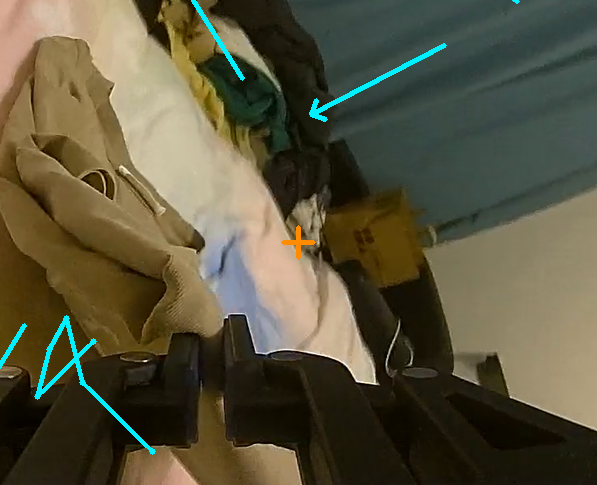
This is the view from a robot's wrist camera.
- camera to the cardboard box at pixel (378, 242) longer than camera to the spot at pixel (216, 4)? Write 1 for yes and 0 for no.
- 1
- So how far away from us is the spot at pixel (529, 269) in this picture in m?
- 2.19 meters.
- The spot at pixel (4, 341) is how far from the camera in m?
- 0.30 meters.
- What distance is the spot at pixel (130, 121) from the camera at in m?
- 0.57 meters.
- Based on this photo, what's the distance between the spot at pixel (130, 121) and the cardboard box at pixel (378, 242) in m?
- 1.53 meters.
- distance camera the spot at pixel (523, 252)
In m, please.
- 2.25 meters.
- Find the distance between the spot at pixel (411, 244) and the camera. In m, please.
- 2.04 meters.
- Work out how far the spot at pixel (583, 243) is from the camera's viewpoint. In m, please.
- 2.14 meters.
